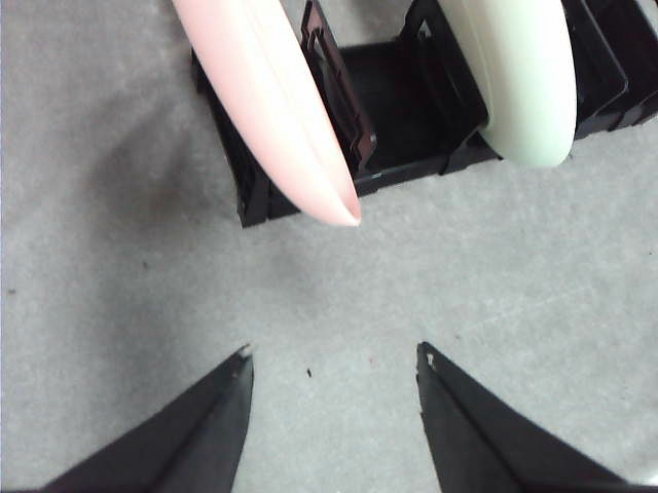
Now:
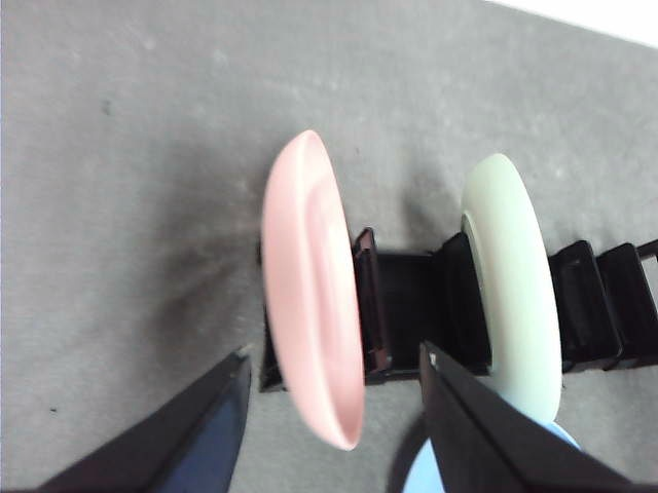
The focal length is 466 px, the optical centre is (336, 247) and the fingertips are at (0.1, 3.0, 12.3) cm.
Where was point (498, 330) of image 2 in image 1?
[494, 70]
